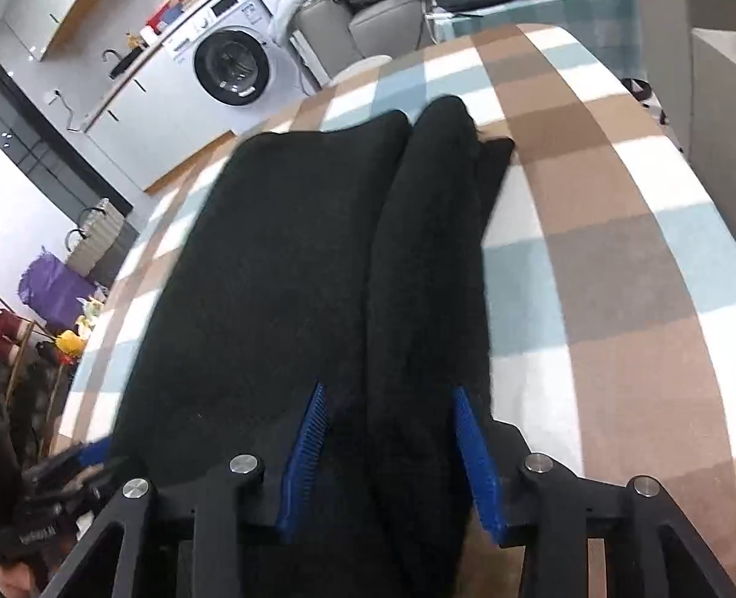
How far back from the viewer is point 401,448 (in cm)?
12.6

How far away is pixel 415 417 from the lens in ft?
0.427

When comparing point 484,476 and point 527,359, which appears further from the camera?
point 527,359

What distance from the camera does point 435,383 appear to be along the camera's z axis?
0.140 metres

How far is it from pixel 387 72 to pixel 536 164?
324mm

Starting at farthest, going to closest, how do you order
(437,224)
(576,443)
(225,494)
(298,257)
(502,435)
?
(298,257) → (437,224) → (576,443) → (502,435) → (225,494)

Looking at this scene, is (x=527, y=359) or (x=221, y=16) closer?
(x=527, y=359)

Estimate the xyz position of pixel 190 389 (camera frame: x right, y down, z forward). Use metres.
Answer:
(-0.109, 0.054, 0.206)

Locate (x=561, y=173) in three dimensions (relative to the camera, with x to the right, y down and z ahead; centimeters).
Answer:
(12.1, -8.0, 20.5)

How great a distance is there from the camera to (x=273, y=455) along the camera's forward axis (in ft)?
0.275

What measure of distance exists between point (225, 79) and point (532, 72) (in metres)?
2.368

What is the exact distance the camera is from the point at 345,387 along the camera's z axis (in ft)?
0.552

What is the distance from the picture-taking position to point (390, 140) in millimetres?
255

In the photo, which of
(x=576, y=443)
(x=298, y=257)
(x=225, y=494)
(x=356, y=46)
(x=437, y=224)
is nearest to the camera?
(x=225, y=494)

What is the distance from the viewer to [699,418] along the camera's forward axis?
0.101 metres

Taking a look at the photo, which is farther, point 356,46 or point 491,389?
point 356,46

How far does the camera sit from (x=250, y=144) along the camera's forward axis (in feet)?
1.025

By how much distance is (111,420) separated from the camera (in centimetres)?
30.0

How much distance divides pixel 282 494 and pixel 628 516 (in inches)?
2.96

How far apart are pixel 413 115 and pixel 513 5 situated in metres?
0.770

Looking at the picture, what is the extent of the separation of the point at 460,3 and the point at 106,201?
1.767 metres

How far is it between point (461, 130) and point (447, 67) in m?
0.232

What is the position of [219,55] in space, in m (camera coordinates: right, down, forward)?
(-0.957, -1.530, 1.858)
